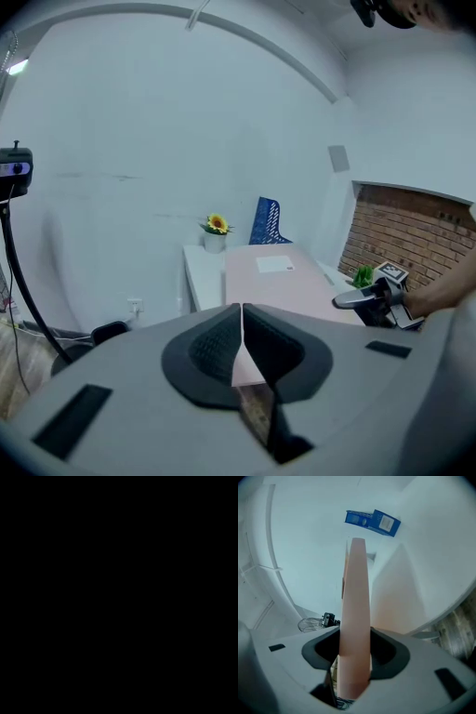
### What is the depth value of point column 319, row 572? Report lengths in cm.
Point column 319, row 572 appears at a camera distance of 74 centimeters.

### What is the depth value of the folder located at column 356, row 606? Report lengths in cm.
The folder located at column 356, row 606 appears at a camera distance of 10 centimeters.

### What is the depth value of point column 365, row 588? Report lengths in cm.
Point column 365, row 588 appears at a camera distance of 11 centimeters.

### What is the depth value of point column 411, row 601? Report lengths in cm.
Point column 411, row 601 appears at a camera distance of 13 centimeters.

